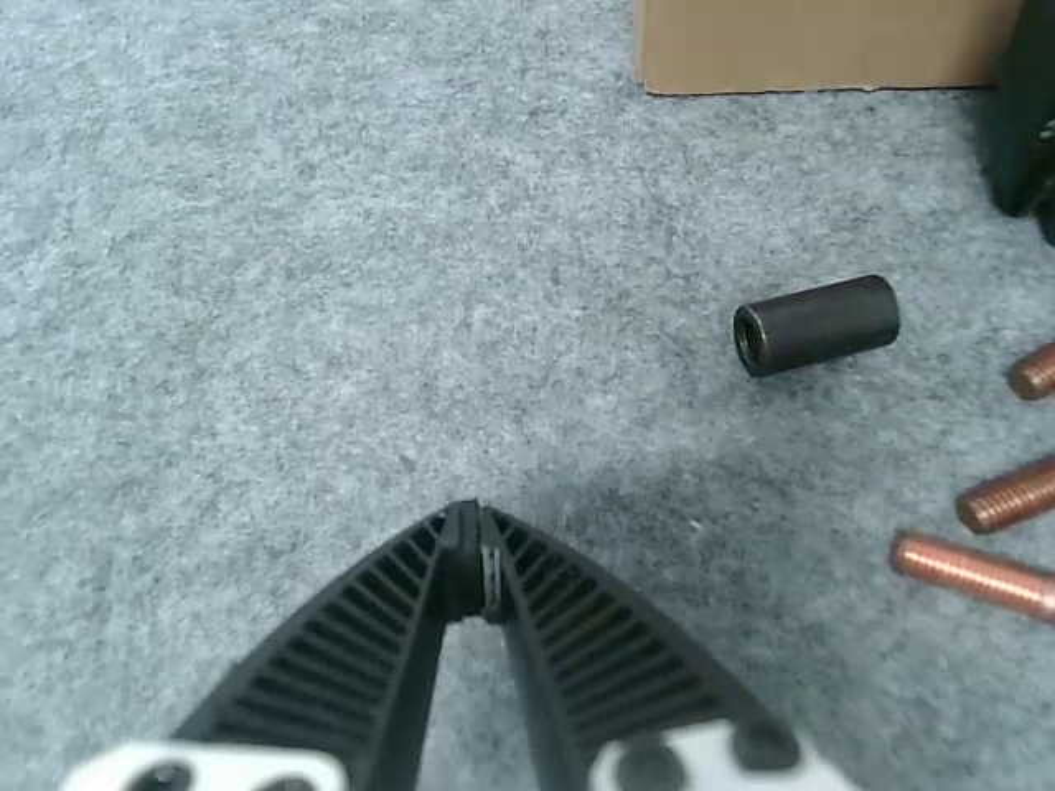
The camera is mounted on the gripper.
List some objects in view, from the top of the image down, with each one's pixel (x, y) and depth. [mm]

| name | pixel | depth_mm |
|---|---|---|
| brown cardboard box | [686, 46] | 213 |
| black plastic part | [1019, 144] | 182 |
| black metal cylinder | [836, 320] | 174 |
| copper threaded rod | [1032, 378] | 174 |
| copper threaded rod | [1024, 493] | 162 |
| copper threaded rod | [1022, 589] | 152 |
| black plastic part | [350, 678] | 88 |

